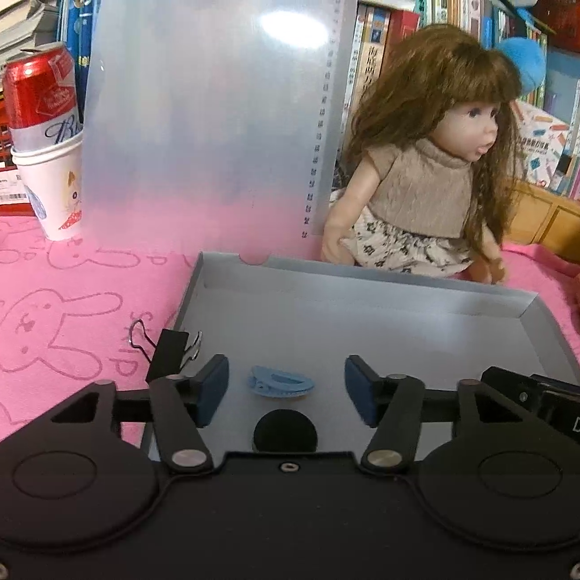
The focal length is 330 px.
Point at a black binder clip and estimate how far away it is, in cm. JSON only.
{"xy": [168, 353], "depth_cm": 16.1}
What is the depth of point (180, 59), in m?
0.219
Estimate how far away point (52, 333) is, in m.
0.193
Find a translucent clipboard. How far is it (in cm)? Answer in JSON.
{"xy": [210, 125], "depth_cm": 24.5}
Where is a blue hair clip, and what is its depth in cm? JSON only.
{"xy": [279, 382], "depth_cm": 18.8}
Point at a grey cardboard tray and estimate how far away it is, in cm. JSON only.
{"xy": [380, 312], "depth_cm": 24.5}
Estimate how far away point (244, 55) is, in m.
0.221
